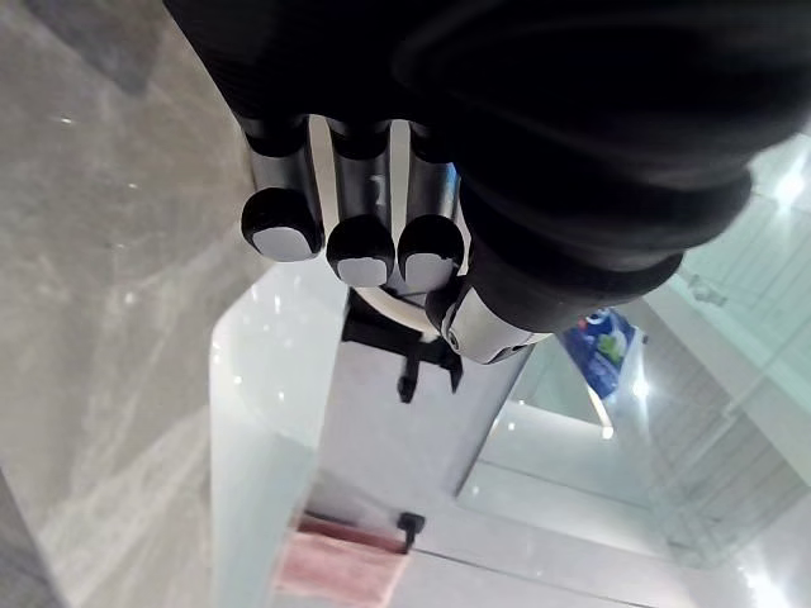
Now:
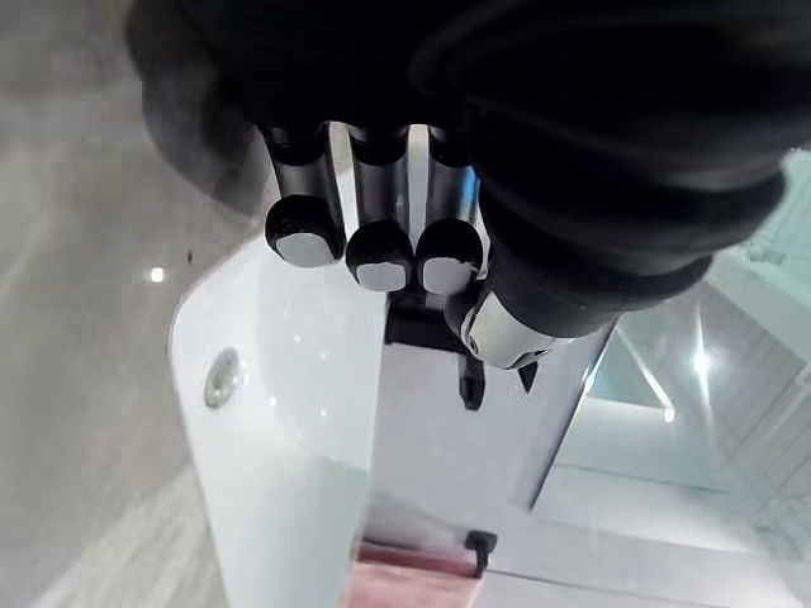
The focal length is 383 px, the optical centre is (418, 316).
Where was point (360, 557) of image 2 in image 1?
[300, 528]
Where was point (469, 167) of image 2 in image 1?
on the gripper
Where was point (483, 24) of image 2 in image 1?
on the gripper
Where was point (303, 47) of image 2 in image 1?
on the gripper
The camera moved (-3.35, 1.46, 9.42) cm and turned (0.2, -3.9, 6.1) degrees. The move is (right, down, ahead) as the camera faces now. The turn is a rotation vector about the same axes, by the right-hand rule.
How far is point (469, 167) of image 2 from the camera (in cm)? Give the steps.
Match in image 1: it moves with the camera, so can't triangulate
Depth by eye ≈ 10.3 cm
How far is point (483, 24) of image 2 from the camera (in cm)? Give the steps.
Match in image 1: it moves with the camera, so can't triangulate
Depth by eye ≈ 4.6 cm
